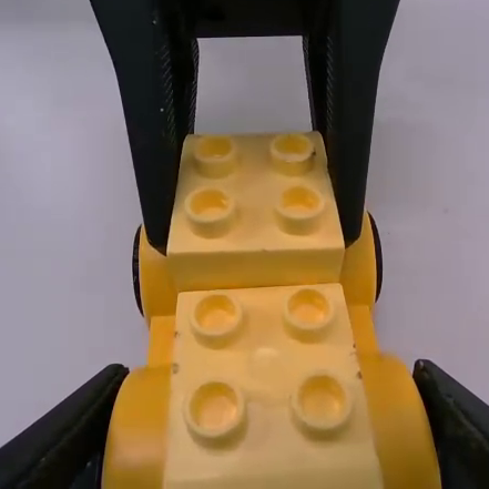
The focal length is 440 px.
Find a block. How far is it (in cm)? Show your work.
Pixel: (255, 223)
Opposite edges: (171, 214), (335, 205)
Apparent size = √((335 - 171)² + (214 - 205)²) = 164 px
Physical size ≈ 3.3 cm
Distance = focal length · physical size / apparent size = 440 · 3.3 / 164 = 8.9 cm
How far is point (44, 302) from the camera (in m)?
0.130
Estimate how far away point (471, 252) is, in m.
0.138
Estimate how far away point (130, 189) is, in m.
0.162
